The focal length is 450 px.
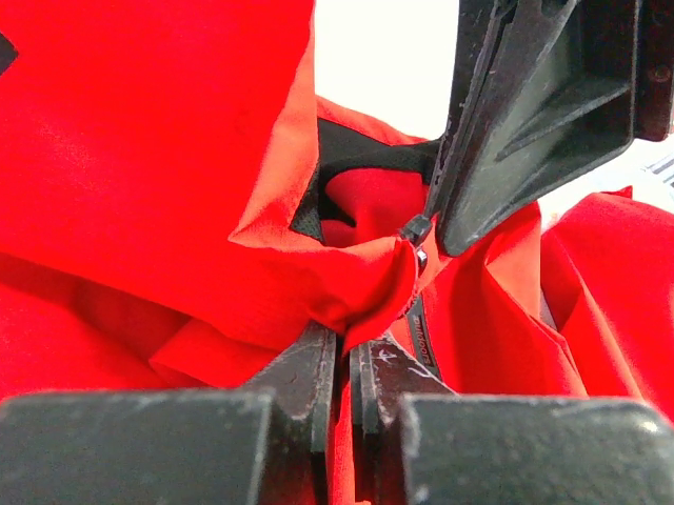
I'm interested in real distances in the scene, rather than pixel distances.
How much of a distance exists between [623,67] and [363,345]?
0.121m

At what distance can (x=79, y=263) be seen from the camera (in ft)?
0.491

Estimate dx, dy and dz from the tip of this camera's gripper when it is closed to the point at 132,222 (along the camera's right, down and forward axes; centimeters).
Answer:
(-7.1, -3.0, 0.1)

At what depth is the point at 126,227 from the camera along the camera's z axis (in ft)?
0.492

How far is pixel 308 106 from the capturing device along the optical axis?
0.133 metres

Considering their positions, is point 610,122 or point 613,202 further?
point 613,202

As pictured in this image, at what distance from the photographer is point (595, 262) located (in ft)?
1.142

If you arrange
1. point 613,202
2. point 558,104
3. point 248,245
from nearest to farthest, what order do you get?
point 248,245, point 558,104, point 613,202

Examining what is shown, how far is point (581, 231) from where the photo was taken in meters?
0.374

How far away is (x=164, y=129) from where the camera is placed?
6.08 inches

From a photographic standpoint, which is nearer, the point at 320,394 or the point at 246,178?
the point at 320,394

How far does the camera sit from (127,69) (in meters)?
0.155

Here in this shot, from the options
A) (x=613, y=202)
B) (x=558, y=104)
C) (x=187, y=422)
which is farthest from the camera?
(x=613, y=202)

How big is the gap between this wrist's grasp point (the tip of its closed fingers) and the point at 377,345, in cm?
4.6

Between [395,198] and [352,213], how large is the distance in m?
0.018

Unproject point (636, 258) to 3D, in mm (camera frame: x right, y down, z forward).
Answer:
(238, 5, 346)

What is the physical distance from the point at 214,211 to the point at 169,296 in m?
0.030

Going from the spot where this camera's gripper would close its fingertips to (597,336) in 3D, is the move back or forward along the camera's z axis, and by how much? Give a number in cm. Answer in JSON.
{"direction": "forward", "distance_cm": 14.7}

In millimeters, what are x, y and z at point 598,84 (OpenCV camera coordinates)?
(85, -55, 143)

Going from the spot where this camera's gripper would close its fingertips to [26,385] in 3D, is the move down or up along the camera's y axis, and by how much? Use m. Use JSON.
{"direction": "down", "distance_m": 0.023}

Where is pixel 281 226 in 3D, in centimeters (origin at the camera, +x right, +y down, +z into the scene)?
(-1.4, -0.7, 11.8)

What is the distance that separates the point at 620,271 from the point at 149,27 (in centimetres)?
35.1

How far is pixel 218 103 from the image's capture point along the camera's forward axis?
0.491 ft

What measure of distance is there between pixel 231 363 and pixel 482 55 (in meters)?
0.126

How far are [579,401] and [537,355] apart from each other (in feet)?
0.708

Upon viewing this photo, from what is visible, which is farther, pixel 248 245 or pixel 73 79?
pixel 73 79

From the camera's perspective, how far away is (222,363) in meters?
0.152
